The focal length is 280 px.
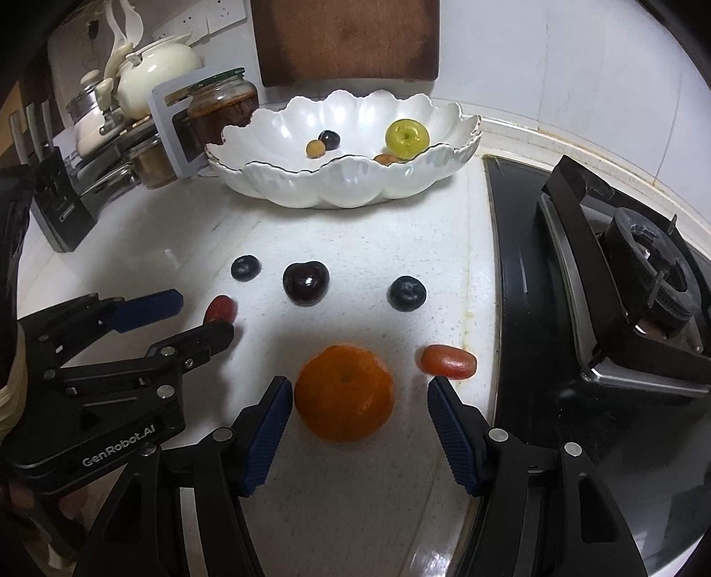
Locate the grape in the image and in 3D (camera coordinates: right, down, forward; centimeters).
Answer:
(221, 308), at (-8.6, 1.2, 16.2)

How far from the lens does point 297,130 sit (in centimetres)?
33.1

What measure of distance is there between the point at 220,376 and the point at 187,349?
1.71 inches

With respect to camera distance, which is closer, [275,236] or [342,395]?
[342,395]

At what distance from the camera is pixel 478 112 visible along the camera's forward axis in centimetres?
31.3

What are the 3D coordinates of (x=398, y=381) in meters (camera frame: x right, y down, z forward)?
(0.022, 0.048, 0.137)

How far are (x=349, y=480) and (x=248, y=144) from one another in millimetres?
348

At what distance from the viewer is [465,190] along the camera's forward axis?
0.823 feet

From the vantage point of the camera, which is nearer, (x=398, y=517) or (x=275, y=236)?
(x=398, y=517)

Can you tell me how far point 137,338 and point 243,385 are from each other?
0.115m

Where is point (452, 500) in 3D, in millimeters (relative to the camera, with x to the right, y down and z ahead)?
(45, 97, 94)

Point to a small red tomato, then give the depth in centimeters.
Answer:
(449, 361), 12.9 centimeters

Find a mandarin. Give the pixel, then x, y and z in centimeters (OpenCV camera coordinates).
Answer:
(344, 392), at (-0.5, 4.1, 10.3)

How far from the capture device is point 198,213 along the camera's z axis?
0.901 ft

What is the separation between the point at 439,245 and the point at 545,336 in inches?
4.02

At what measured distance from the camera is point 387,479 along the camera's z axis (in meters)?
0.105

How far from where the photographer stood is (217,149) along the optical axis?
9.29 inches

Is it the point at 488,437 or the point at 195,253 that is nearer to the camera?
the point at 488,437

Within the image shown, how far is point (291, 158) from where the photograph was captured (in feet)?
1.017

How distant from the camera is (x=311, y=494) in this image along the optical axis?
102 millimetres

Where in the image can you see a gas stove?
(624, 276)
